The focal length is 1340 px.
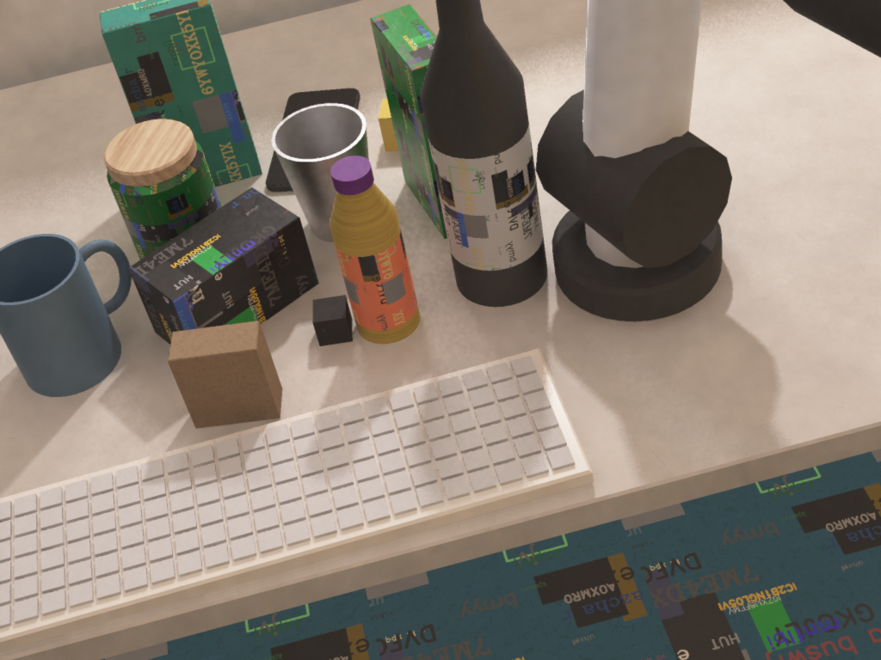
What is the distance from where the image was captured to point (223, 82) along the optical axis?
3.859ft

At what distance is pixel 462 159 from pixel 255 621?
45.04 inches

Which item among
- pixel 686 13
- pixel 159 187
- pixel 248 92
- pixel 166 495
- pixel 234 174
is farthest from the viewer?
pixel 248 92

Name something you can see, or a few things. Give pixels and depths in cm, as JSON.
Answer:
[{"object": "box", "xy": [225, 375], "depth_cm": 98.8}, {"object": "mug", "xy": [62, 320], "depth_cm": 102.8}]

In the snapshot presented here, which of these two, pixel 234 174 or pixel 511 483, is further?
pixel 234 174

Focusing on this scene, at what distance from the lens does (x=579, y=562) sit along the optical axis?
1926 millimetres

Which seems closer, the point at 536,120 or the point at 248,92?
the point at 536,120

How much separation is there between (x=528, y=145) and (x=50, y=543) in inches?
17.72

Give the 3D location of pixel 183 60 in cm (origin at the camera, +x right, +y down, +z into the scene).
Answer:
(-22.2, -23.3, 115.3)

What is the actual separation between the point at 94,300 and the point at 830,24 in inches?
23.06

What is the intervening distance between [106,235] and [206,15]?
8.95 inches

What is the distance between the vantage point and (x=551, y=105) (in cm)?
126.0

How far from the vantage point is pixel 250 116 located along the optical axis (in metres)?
1.323

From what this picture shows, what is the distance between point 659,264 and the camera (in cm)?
100.5

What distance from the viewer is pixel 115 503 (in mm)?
968

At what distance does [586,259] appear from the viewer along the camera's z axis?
1.048m

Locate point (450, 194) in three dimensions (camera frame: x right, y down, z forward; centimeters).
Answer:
(0.7, -10.2, 100.8)

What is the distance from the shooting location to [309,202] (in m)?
1.130
